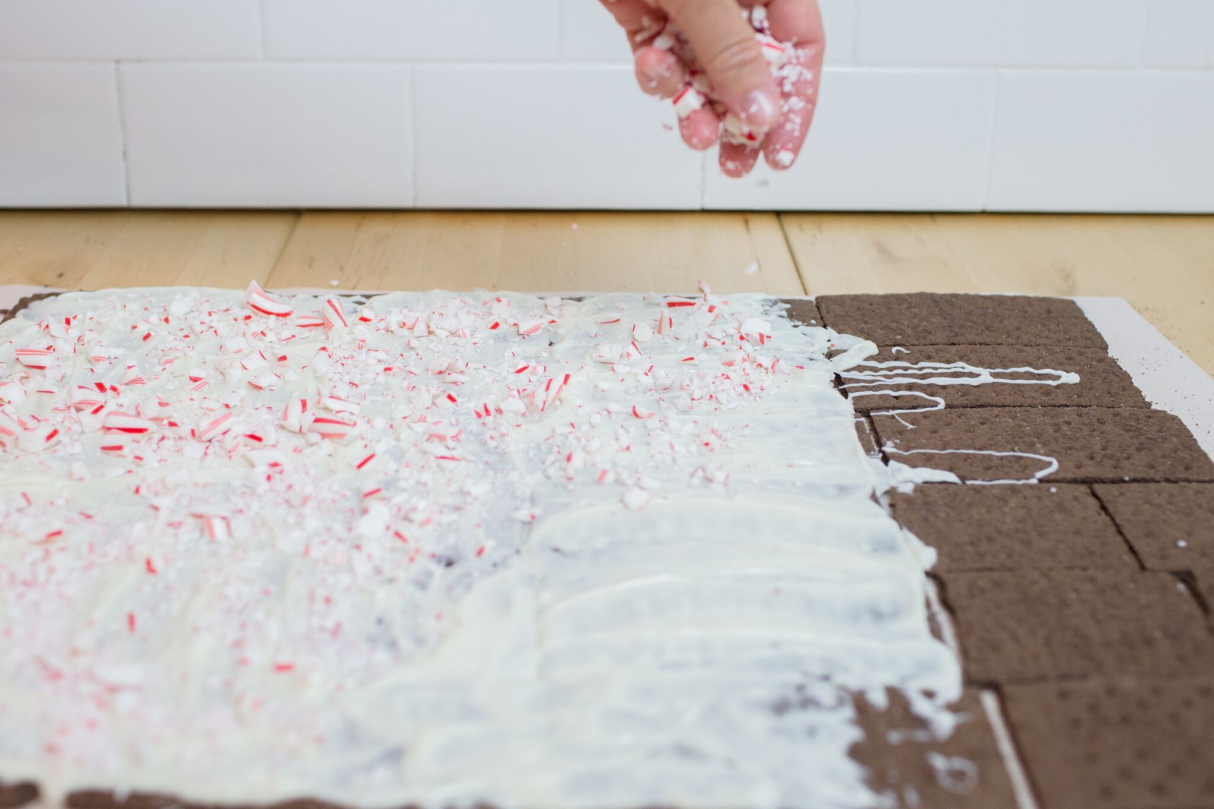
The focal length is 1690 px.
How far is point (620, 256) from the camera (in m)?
0.85
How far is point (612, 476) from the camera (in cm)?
65.7
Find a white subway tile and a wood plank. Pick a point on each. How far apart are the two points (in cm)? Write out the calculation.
White subway tile: at (268, 134), depth ≈ 87.3 cm
Wood plank: at (537, 251), depth ≈ 85.6 cm
Difference in the image plane ≈ 15.2 cm
Depth difference = 87.3 - 85.6 = 1.7 cm
Distance = √(difference in the image plane² + depth difference²) = √(15.2² + 1.7²) = 15.3 cm
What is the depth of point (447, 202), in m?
0.90
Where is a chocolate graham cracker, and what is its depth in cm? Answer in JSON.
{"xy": [998, 368], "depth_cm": 73.8}
